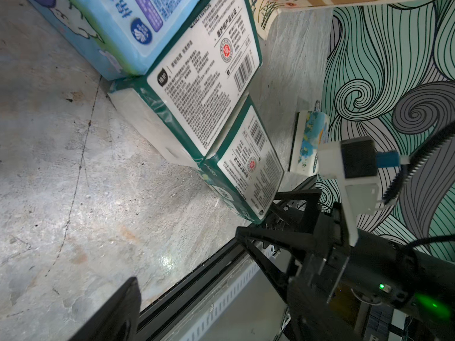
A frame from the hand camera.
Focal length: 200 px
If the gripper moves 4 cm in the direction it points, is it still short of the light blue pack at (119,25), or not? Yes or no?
yes

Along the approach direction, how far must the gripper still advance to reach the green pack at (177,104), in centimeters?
9.0 cm

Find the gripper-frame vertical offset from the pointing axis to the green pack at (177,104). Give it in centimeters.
6.2 cm up

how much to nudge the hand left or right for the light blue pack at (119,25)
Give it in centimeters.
5.2 cm to the left

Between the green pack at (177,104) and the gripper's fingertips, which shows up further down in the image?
the gripper's fingertips

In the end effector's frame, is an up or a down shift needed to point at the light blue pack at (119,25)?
up

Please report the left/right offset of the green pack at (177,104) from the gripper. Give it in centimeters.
2.7 cm to the left

